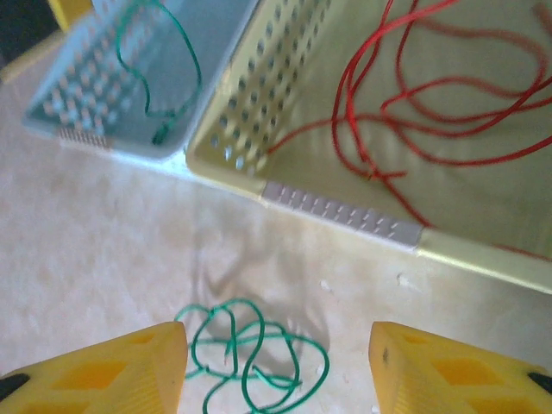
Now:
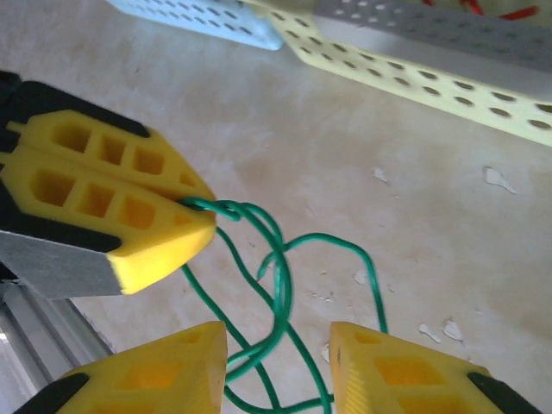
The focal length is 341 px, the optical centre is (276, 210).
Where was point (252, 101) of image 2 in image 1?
[218, 229]
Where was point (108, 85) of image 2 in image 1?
[87, 216]
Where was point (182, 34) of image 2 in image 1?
[154, 174]
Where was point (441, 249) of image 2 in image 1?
hidden
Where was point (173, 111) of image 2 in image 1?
[150, 238]
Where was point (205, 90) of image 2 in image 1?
[178, 221]
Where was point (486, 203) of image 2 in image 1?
[402, 303]
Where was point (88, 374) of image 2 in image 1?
on the gripper
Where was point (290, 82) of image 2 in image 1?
[248, 213]
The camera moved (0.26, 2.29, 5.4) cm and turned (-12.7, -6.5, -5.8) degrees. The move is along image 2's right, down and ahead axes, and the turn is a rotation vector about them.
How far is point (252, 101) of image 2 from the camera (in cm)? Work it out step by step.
Match in image 1: (218, 229)
Lens distortion: small
Corrected for the turn = (218, 229) rotated by (12.7, 6.5, 5.8) degrees = (259, 149)
Disparity in y = 149 - 101 = 48 px
Pixels from centre = 149 - 210 = -61 px
Depth = (focal length * move down - pixels from centre * move ahead) / disparity = (341 * 2.29 - (-61) * 5.4) / 48 = (780.89 - (-329.4)) / 48 = 1110.29 / 48 = 23.1 cm
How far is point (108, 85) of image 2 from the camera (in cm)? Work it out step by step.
Match in image 1: (87, 216)
Lens distortion: small
Corrected for the turn = (87, 216) rotated by (12.7, 6.5, 5.8) degrees = (135, 124)
Disparity in y = 124 - 85 = 39 px
Pixels from centre = 124 - 210 = -86 px
Depth = (focal length * move down - pixels from centre * move ahead) / disparity = (341 * 2.29 - (-86) * 5.4) / 39 = (780.89 - (-464.4)) / 39 = 1245.29 / 39 = 31.9 cm
